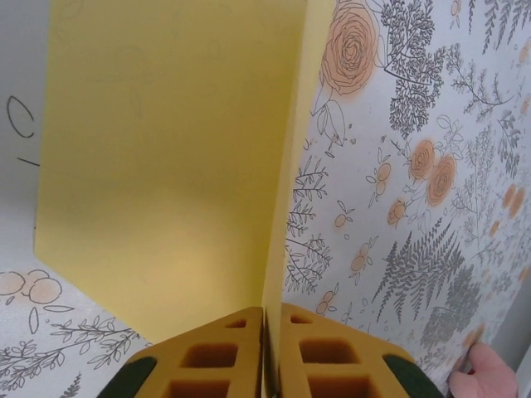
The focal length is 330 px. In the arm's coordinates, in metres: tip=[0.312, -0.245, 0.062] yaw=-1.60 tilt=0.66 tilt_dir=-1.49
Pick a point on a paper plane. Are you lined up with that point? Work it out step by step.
Paper plane: at (167, 166)
Spot straight below the gripper: (195, 255)
Gap right in the picture ~ -0.005 m
Gap up in the picture ~ 0.037 m
Picture right, in the arm's axes = (cos(yaw), sin(yaw)) = (cos(-1.60), sin(-1.60)) = (-0.029, -1.000)
Picture up, in the arm's axes = (-sin(yaw), cos(yaw)) = (1.000, -0.029)
Move = gap right * picture right + gap up * picture up = -0.005 * (-0.029, -1.000) + 0.037 * (1.000, -0.029) = (0.037, 0.004) m
New position = tip + move = (0.312, -0.245) + (0.037, 0.004) = (0.349, -0.241) m
Length of the move = sqrt(0.037**2 + 0.004**2) = 0.037 m
Lined up (within 0.02 m)? 0.037 >= 0.02, so no
